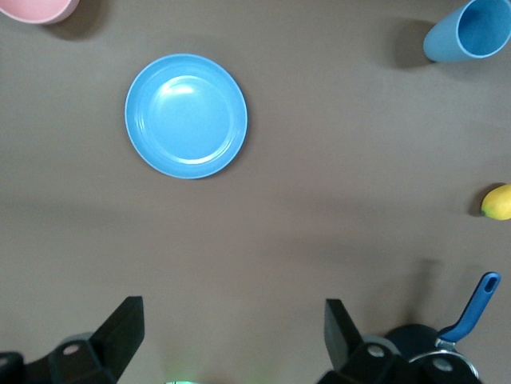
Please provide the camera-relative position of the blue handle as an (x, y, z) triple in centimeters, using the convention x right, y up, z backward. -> (36.2, -26.0, -56.6)
